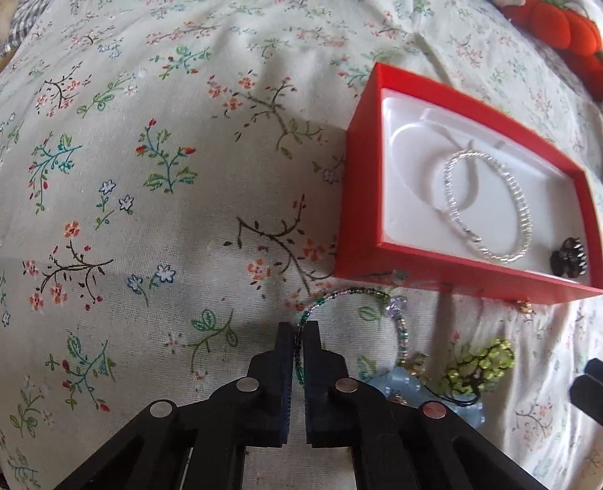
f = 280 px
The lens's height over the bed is 12 centimeters.
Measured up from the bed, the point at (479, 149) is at 4 centimeters.
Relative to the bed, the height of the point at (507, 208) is 4 centimeters.
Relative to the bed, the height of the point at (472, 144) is 4 centimeters.
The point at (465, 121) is 4 centimeters above the bed.
